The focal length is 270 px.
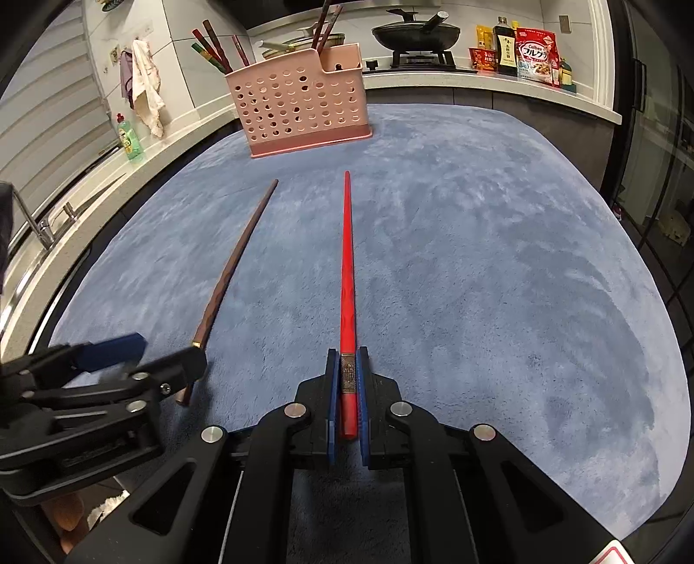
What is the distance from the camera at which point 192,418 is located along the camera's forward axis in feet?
0.387

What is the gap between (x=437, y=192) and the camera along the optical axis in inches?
8.33

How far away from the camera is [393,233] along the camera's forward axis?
18.5cm

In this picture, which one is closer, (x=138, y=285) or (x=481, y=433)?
(x=481, y=433)

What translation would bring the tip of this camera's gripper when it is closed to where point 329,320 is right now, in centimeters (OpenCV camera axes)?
(-1.1, -2.1, 1.8)

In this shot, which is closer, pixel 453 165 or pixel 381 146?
pixel 453 165

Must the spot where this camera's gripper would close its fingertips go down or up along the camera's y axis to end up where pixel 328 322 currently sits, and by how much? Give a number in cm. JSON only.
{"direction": "up", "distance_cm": 2.0}

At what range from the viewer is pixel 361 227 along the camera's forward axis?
0.640ft

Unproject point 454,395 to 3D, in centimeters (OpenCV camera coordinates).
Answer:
(4.8, 4.7, 10.9)

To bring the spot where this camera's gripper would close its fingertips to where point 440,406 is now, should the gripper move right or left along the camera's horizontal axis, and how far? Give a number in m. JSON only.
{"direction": "right", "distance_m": 0.040}

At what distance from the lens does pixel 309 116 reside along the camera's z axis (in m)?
0.303

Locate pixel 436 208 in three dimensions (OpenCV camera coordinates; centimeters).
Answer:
(6.9, -6.5, 19.7)

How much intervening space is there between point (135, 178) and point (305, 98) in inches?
15.56

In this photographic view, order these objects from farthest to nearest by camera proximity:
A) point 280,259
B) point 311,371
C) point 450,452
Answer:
point 280,259, point 311,371, point 450,452

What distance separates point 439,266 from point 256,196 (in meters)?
0.201

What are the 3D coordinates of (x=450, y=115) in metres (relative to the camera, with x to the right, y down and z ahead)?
(0.182, -0.317, 0.382)

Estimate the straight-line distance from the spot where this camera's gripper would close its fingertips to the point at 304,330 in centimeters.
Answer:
3.4

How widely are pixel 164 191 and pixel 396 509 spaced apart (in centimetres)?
52.5

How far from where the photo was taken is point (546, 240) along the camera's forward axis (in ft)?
0.519

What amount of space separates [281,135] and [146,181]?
0.347 meters

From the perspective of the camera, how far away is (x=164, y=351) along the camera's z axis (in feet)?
0.489

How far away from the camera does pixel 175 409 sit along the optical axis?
12.2cm

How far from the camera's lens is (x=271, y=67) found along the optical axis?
0.243 metres

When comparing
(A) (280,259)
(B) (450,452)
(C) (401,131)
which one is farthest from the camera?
(C) (401,131)

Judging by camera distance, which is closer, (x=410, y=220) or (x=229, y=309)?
(x=229, y=309)

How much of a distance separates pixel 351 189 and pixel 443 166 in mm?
101

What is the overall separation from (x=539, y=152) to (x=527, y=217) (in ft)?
0.609
